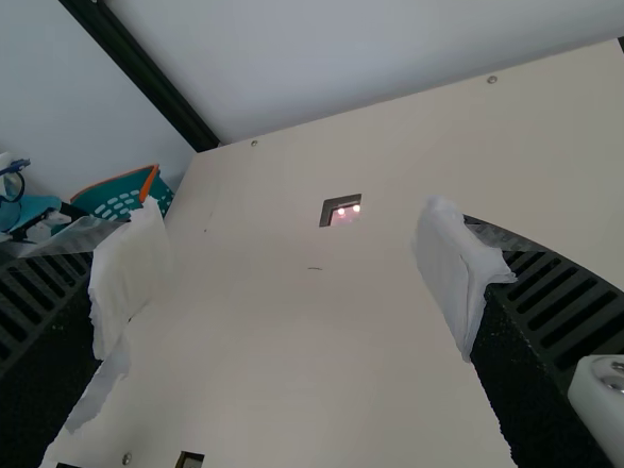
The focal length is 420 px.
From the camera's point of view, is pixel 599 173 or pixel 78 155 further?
pixel 78 155

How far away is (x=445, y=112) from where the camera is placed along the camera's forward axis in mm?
623

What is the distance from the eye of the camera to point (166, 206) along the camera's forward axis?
2.839ft

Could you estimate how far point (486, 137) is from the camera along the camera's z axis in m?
0.560

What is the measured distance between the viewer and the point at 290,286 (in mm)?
581

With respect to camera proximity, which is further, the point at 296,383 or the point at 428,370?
the point at 296,383

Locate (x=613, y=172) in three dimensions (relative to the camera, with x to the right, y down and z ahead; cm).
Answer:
(33.2, -6.7, 45.0)

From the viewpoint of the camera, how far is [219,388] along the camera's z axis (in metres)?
0.543

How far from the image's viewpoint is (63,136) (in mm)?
1017

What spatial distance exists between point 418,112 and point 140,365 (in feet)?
1.898

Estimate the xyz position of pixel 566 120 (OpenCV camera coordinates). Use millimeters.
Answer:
(320, -143, 515)

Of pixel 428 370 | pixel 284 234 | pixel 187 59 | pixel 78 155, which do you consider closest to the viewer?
pixel 428 370

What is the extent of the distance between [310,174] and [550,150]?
0.350 metres

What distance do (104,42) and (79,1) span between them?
70mm

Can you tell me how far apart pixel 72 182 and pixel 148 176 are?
0.401 meters

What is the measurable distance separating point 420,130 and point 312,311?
1.038 feet

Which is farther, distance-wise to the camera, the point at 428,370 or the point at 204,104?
the point at 204,104

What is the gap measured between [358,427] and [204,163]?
2.061ft

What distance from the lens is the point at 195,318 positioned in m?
0.635

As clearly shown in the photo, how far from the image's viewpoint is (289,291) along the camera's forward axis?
1.890 feet

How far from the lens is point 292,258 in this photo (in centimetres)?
60.8

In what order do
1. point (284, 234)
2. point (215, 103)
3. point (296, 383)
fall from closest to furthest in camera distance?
point (296, 383) < point (284, 234) < point (215, 103)

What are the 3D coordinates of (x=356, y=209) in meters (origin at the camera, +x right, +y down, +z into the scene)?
(0.064, -0.036, 0.602)
